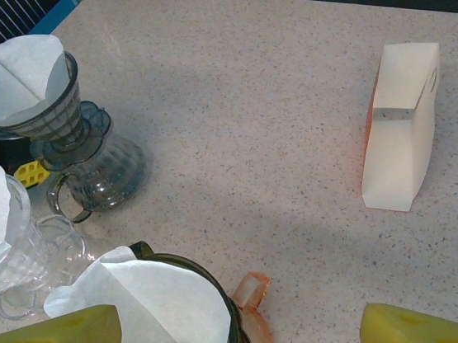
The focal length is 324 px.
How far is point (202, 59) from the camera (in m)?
0.532
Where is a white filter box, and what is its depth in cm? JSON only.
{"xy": [399, 123], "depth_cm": 39.5}
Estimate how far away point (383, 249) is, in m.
0.337
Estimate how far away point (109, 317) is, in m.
0.088
